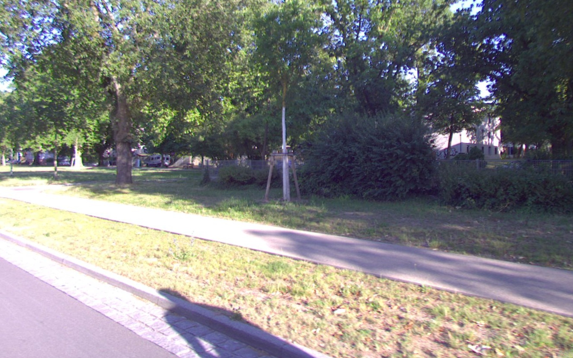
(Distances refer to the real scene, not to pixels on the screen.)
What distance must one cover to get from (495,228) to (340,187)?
216 inches

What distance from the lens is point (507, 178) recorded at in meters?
9.13

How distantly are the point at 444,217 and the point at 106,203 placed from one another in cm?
1152

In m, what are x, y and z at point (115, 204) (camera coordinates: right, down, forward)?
(-5.66, 0.80, 15.12)

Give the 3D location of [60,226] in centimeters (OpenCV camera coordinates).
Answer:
(-513, 105, 1053)

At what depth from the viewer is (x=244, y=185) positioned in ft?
54.6

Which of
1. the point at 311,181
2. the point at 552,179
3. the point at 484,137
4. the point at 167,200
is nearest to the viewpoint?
the point at 552,179

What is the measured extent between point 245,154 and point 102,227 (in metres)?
26.4

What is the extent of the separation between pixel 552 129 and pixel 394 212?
2174cm

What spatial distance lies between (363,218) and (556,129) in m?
22.7

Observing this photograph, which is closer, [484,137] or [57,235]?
[57,235]

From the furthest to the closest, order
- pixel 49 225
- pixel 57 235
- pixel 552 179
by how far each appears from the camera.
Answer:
pixel 49 225 > pixel 57 235 > pixel 552 179

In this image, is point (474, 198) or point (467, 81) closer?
point (474, 198)

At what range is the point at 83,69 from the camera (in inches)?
750

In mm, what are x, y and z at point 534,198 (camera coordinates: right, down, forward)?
(5165, 406, 8597)

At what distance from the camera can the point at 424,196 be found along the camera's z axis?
11.1 metres

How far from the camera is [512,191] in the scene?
29.1 feet

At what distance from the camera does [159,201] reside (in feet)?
46.5

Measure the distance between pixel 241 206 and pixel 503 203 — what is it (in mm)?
6370

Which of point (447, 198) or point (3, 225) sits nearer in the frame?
point (447, 198)

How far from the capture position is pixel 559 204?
849 cm

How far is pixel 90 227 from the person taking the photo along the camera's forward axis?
33.5ft

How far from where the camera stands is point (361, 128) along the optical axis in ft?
40.5
